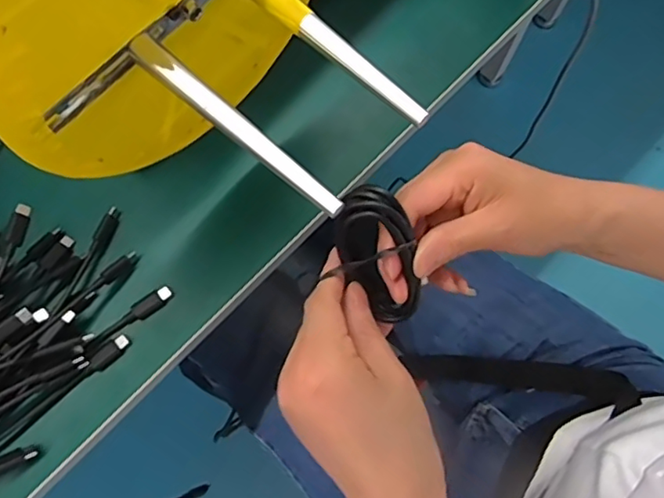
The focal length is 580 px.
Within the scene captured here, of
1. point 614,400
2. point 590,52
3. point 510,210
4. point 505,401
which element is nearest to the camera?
point 510,210

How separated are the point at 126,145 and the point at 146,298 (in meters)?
0.12

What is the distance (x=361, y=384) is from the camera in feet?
0.86

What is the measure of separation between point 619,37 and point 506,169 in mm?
1211

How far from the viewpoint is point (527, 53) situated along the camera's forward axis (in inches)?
49.73

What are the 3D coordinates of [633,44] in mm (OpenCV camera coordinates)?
(672, -457, 1283)

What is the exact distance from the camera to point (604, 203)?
1.026 ft

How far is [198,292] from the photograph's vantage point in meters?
0.41

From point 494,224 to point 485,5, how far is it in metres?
0.30

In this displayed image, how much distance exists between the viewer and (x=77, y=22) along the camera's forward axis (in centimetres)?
23.3

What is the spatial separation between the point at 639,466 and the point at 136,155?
1.112 feet

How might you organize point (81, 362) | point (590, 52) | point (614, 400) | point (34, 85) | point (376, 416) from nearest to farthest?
point (34, 85), point (376, 416), point (81, 362), point (614, 400), point (590, 52)

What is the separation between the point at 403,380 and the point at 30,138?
20.0 centimetres

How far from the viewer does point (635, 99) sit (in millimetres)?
1266

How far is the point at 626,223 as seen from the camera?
0.32 meters

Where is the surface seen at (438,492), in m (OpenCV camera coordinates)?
(0.049, 0.112, 0.265)

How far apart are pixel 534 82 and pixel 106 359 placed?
44.91 inches

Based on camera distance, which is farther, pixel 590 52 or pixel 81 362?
pixel 590 52

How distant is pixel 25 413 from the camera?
14.42 inches

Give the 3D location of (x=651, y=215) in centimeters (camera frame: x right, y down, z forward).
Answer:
(18.0, -1.9, 32.5)

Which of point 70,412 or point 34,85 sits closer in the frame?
point 34,85

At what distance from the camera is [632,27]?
4.193 ft

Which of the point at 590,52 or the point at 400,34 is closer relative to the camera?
the point at 400,34
